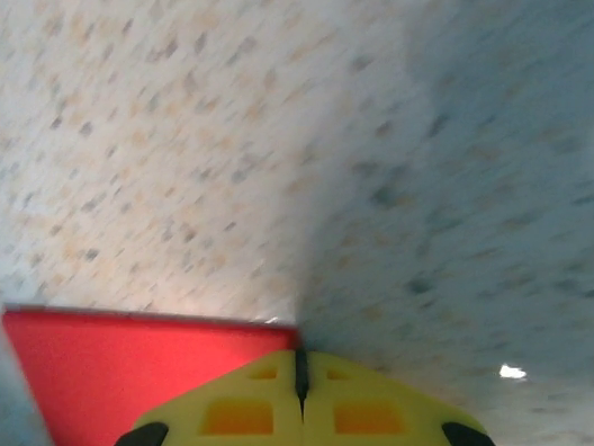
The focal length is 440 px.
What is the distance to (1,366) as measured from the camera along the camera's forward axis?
141mm

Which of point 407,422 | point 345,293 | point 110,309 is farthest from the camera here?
point 110,309

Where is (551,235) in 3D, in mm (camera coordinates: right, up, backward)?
(40, -2, -69)

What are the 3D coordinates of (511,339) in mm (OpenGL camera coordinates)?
(38, -20, -77)

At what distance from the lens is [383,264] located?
8.1cm

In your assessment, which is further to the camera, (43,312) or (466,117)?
(43,312)

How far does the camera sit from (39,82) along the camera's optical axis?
0.316 feet

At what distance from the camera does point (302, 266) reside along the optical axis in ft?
0.287

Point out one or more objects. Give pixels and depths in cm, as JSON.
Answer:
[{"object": "sheet", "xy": [128, 377], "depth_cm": 11.8}]

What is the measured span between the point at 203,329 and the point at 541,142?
78mm

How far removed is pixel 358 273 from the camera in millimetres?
84

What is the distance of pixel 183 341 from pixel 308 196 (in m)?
0.050

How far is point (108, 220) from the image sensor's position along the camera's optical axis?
0.102 metres

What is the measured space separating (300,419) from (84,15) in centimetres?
8.5

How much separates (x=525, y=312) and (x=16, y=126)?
0.116 metres

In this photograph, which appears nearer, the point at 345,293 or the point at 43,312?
the point at 345,293

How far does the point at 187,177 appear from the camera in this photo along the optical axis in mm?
90

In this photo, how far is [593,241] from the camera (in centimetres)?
6.7
